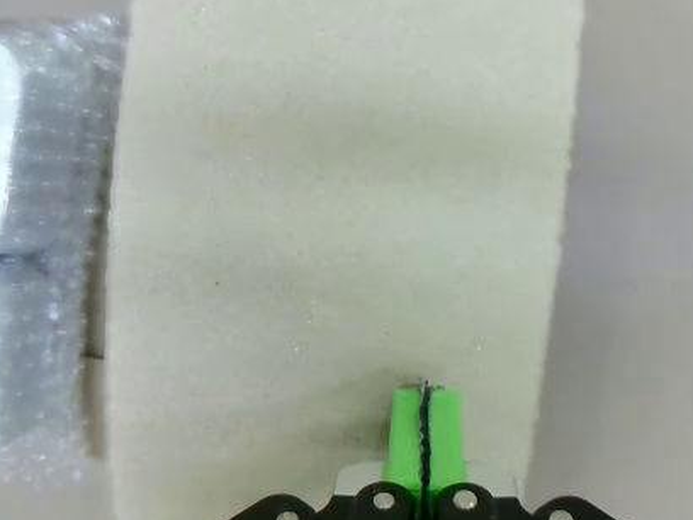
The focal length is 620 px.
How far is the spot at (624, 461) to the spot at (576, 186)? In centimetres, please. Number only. 12.0
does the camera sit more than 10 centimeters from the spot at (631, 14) yes
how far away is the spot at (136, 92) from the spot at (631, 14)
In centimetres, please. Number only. 18.8
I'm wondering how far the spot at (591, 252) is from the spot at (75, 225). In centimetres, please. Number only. 20.2
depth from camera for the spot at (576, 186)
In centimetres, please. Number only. 22.4
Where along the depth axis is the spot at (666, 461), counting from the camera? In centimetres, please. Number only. 23.4
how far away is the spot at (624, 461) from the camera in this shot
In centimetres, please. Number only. 23.6
